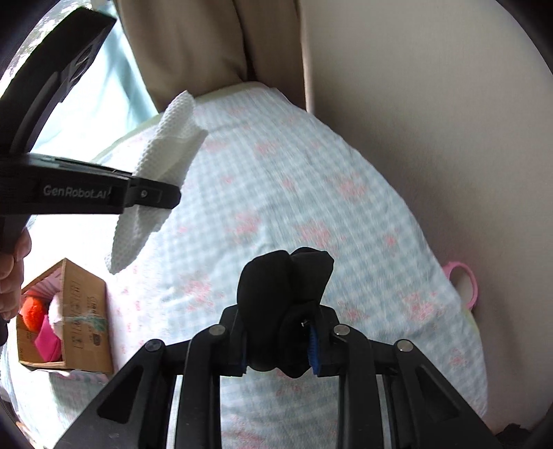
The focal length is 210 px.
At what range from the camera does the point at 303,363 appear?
3.56 inches

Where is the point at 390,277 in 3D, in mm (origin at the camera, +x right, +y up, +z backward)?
(135, -49, -222)

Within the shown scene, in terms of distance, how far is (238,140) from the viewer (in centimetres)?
38.3

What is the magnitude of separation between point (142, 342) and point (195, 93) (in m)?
0.757

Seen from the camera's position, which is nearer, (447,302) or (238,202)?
(447,302)

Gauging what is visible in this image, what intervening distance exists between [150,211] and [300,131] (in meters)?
0.321

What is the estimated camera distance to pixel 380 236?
24.9 cm

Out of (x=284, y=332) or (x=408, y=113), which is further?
(x=408, y=113)

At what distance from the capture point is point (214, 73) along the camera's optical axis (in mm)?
536

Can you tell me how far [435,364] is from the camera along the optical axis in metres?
0.156

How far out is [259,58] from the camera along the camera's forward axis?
53.0cm

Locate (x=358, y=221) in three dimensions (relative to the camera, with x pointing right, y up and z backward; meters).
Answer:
(0.106, 0.018, -0.264)

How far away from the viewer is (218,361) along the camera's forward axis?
0.068 meters

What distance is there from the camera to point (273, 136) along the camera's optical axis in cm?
37.2

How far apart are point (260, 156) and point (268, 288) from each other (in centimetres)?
30.1

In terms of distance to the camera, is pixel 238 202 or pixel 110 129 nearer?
pixel 238 202

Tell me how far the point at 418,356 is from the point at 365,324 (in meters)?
0.157
